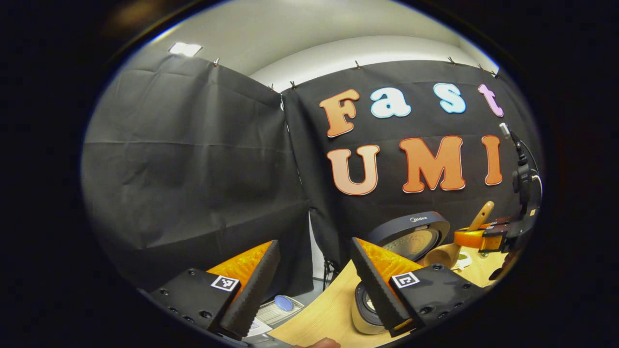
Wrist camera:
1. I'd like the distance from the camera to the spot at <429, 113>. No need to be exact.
58 cm.
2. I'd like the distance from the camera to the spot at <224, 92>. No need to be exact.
61 cm.
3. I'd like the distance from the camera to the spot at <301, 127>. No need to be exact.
107 cm.
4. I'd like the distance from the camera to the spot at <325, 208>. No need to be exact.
107 cm.
